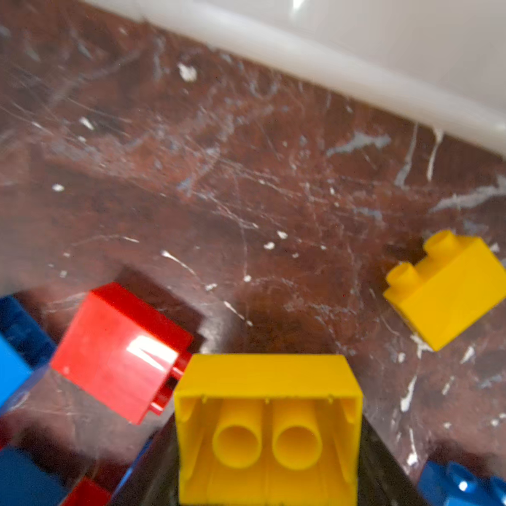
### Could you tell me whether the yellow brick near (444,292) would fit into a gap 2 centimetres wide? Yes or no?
No

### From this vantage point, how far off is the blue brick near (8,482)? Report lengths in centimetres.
The blue brick near (8,482) sits about 11.0 centimetres away.

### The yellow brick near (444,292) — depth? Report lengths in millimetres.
Its depth is about 90 millimetres.

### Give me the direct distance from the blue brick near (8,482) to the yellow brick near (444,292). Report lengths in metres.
Straight line: 0.173 metres.

